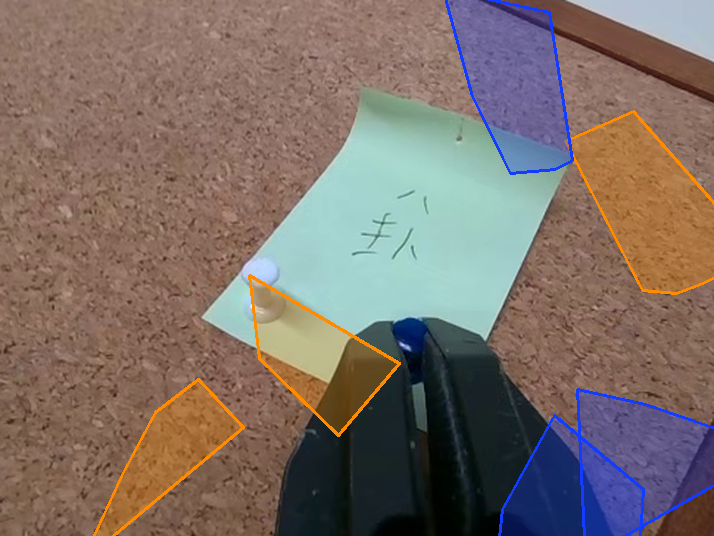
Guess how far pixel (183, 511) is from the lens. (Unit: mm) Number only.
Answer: 89
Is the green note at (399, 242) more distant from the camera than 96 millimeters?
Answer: yes
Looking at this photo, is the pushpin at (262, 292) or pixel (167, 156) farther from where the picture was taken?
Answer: pixel (167, 156)
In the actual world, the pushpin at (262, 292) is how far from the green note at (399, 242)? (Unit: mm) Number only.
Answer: 34
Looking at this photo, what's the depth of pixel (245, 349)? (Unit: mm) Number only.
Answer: 108
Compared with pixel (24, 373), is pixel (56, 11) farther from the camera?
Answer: yes
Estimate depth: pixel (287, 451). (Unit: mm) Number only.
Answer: 95
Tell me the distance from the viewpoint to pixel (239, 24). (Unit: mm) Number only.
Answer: 178
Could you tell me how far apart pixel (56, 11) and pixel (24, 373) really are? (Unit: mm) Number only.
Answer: 128
